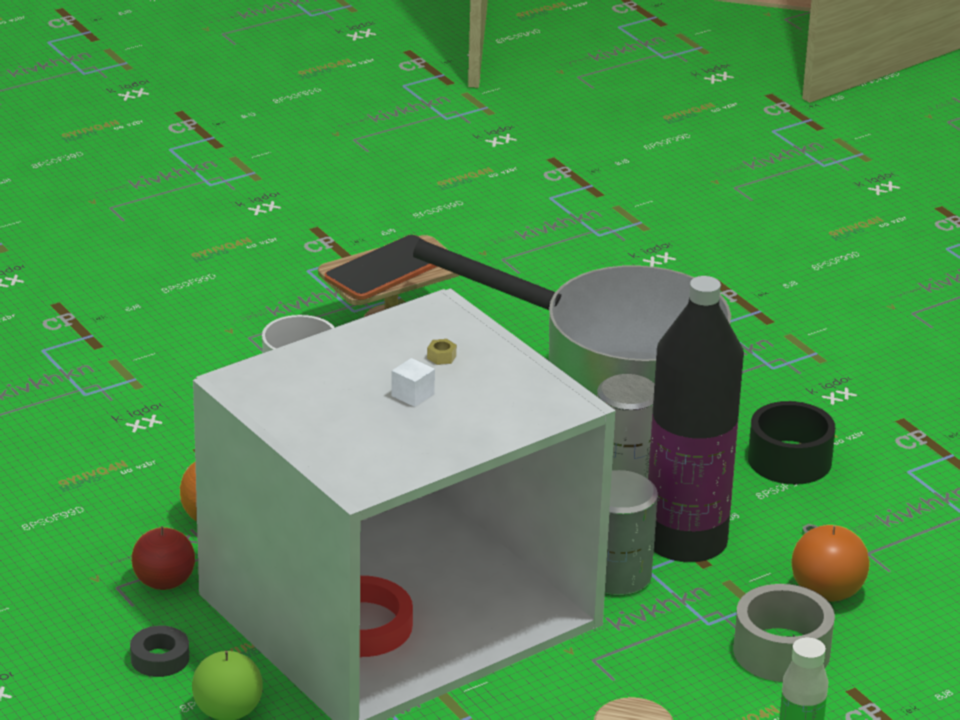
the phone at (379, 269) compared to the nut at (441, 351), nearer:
The nut.
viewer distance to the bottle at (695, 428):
10.2 ft.
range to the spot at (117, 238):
12.2 ft.
